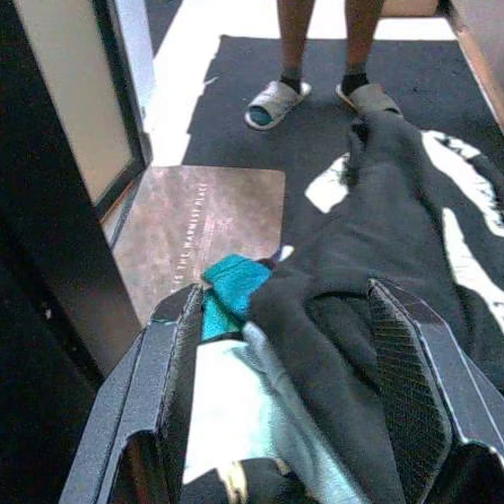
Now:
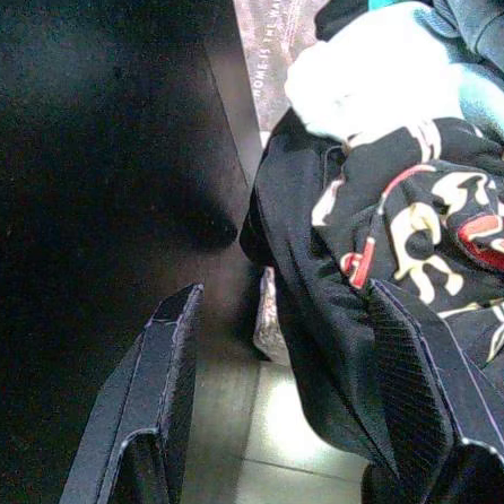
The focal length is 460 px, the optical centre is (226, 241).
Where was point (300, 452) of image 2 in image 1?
out of view
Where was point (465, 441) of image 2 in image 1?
on the gripper
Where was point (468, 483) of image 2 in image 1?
on the gripper
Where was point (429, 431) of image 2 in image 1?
on the gripper
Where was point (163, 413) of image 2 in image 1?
on the gripper
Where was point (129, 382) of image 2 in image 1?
on the gripper
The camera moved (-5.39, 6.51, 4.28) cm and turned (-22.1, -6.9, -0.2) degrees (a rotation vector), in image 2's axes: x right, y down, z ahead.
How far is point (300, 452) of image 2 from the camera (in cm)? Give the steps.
Same point in image 1: out of view, so can't triangulate
Estimated depth: about 68.2 cm
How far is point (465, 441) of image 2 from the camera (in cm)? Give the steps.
Same point in image 1: it moves with the camera, so can't triangulate
Estimated depth: about 6.6 cm
